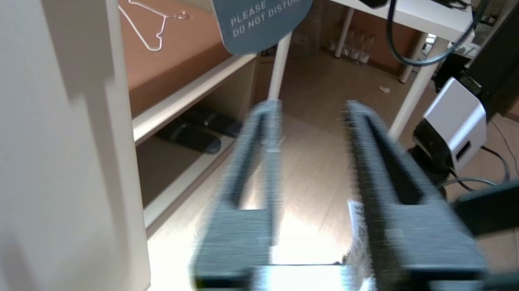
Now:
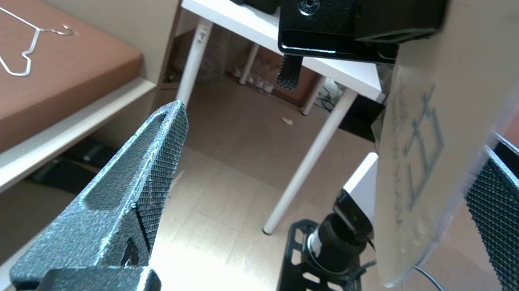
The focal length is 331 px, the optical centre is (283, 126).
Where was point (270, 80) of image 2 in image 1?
[365, 51]
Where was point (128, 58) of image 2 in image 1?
hidden
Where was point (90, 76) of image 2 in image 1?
[203, 48]
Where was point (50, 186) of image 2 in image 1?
[183, 145]
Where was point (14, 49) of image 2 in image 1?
[151, 32]
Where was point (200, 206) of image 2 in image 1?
[300, 166]
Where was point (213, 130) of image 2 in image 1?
[311, 100]
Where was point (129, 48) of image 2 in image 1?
hidden
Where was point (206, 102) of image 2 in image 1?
[303, 76]
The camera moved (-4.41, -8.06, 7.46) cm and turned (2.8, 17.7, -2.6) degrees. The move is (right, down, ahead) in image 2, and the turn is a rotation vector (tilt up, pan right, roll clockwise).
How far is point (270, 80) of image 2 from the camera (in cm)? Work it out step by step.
Match in image 1: (365, 51)
Lens distortion: small
Corrected for the turn = (365, 51) rotated by (-2.8, -17.7, 2.6) degrees = (264, 71)
Shift in y = 71 - 80 = -9 px, too small to triangulate
Estimated depth: about 219.6 cm
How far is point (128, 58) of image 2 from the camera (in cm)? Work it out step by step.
Match in image 1: hidden, so can't triangulate
Estimated depth: about 91.7 cm
